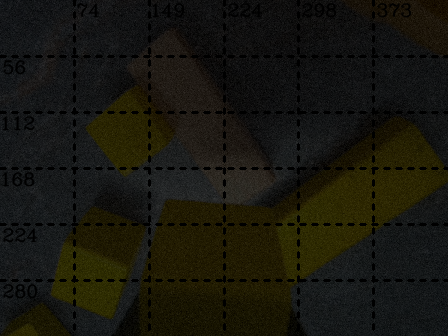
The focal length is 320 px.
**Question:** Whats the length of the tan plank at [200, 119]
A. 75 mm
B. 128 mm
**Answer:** A

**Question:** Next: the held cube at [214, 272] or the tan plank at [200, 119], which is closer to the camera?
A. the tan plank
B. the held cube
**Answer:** B

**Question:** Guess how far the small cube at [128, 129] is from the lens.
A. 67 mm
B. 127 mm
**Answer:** B

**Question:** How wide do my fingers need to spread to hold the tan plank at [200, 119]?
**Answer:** 26 mm

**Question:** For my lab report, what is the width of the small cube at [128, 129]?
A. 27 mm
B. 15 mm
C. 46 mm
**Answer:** A

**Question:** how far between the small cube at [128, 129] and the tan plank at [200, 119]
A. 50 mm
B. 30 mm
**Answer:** B

